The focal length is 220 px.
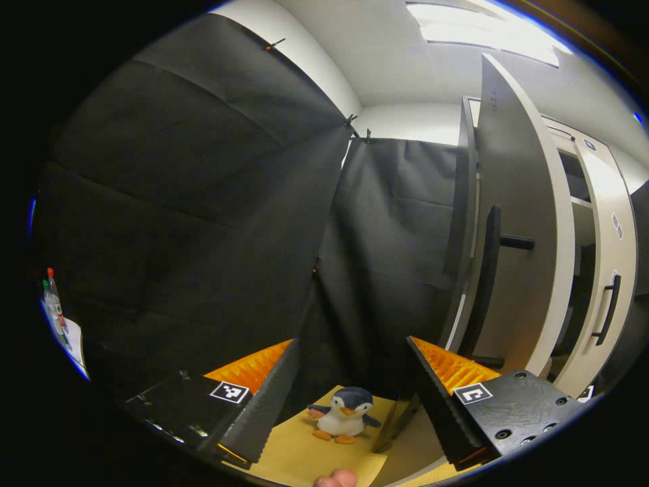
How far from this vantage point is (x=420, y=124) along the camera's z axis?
1398 millimetres

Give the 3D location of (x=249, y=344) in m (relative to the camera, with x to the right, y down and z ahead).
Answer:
(-0.261, 0.371, 0.614)

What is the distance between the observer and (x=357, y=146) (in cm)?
106.3

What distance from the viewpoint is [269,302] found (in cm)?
68.5

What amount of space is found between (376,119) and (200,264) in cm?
187.3

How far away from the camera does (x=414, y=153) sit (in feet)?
3.140

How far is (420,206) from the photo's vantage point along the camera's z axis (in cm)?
87.6

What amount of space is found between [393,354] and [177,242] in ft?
2.811

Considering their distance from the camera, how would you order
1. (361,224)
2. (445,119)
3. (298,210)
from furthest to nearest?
(445,119) → (361,224) → (298,210)

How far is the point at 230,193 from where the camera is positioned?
555 millimetres

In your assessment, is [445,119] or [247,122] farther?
[445,119]

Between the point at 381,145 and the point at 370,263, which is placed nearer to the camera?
the point at 370,263

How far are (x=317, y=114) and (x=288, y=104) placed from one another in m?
0.169

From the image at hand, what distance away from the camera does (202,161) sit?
0.471 metres

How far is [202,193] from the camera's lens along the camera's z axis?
48.7 cm

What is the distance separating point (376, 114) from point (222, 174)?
1.716m

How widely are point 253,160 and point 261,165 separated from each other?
0.113 ft

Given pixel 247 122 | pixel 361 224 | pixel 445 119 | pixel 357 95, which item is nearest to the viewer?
pixel 247 122

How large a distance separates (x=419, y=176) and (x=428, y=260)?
18.54 inches

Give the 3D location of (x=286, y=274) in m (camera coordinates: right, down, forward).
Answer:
(-0.136, 0.121, 0.742)

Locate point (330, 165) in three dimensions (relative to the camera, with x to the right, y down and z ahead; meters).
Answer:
(0.019, -0.396, 0.912)

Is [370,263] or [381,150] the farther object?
[381,150]

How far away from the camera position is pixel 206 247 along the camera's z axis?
51.0cm
